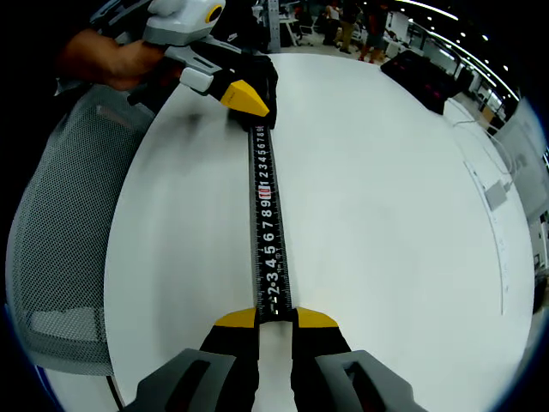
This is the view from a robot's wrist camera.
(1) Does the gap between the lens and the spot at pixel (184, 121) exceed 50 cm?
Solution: No.
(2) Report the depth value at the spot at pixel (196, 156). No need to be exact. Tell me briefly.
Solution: Looks like 19 cm.
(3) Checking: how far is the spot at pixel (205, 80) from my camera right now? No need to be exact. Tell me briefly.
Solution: Looks like 13 cm.
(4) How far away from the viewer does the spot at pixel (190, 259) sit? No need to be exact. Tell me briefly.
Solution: That's 14 cm.
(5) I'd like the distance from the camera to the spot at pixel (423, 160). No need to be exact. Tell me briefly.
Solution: About 18 cm from the camera.
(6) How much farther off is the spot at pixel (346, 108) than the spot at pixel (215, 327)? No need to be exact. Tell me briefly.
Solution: 14 cm.
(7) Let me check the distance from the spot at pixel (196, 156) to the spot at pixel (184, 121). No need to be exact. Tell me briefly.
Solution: Straight line: 10 cm.
